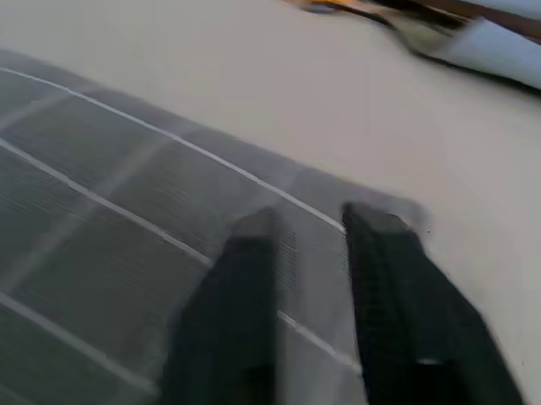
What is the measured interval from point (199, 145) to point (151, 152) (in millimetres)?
18

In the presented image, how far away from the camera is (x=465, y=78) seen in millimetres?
359

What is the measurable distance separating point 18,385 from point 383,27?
38.6cm

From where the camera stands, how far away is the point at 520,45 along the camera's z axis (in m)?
0.33

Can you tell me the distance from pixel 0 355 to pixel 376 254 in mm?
94

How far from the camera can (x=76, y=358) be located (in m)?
0.12

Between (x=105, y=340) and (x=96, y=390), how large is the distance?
13 millimetres

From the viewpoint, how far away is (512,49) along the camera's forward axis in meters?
0.33

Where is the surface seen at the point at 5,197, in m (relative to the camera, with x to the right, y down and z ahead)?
(-0.083, -0.002, 0.148)

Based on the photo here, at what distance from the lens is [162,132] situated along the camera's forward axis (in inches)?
7.00

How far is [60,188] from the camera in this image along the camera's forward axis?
0.15 m

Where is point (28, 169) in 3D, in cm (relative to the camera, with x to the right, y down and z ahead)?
(-8.2, -1.1, 16.1)

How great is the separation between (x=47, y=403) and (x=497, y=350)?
0.322ft

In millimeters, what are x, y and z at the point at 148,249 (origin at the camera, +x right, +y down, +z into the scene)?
(-36, 14, 139)

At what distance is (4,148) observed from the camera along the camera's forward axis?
0.543 feet

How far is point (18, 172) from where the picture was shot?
160mm

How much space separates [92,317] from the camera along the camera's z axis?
0.12 metres

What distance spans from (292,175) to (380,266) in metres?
0.11
